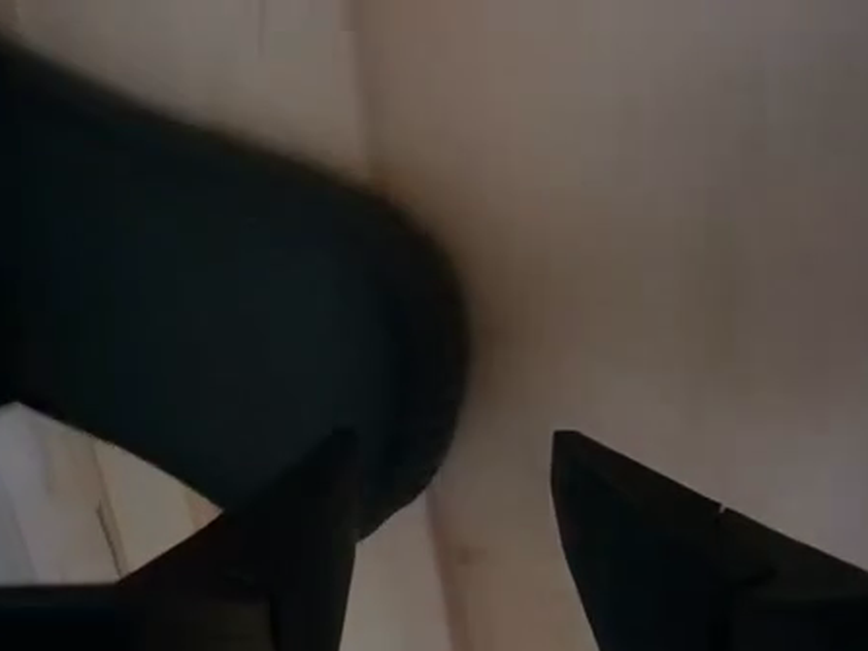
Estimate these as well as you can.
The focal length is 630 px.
Could you estimate how far the black slide at (55, 253) is from the camera?
0.192 metres or so.
What lateral offset separates the black slide at (55, 253) from the gripper's fingertips?
It's 0.116 metres to the left.
Teleop check: in the wrist view, should I jog up or down to line up with the black slide at (55, 253), and how far?
Jog 0.019 metres up.
